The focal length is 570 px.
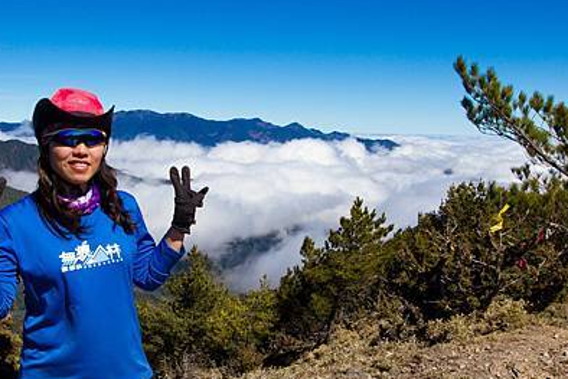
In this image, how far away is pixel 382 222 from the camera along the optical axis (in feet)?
90.9

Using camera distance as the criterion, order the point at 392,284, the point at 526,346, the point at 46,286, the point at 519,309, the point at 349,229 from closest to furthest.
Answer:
the point at 46,286, the point at 526,346, the point at 519,309, the point at 392,284, the point at 349,229

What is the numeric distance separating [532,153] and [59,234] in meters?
11.3

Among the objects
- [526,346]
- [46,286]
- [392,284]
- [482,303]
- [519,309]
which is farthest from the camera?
[392,284]

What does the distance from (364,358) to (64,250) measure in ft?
27.4

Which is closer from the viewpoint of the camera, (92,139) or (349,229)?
(92,139)

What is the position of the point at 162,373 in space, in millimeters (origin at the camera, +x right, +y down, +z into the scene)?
(-5673, 8584, 25855)

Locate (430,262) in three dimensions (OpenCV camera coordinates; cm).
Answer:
(464, 235, 1815)

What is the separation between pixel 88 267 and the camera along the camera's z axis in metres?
3.03

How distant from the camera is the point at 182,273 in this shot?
3180 cm

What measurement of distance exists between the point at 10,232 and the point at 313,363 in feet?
29.6

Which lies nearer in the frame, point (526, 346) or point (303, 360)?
point (526, 346)

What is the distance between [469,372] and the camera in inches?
334

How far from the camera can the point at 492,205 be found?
1391 cm

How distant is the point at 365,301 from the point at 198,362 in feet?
30.9

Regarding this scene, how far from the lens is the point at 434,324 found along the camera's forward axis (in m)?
11.6

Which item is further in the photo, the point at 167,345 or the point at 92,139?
the point at 167,345

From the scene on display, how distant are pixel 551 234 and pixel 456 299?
9.56 feet

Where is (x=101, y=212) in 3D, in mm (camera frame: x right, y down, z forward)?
(-1056, 134, 3226)

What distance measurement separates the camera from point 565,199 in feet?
38.2

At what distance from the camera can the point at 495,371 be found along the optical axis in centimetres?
840

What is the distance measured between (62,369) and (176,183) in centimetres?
145

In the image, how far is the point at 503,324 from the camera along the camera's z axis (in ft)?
36.3
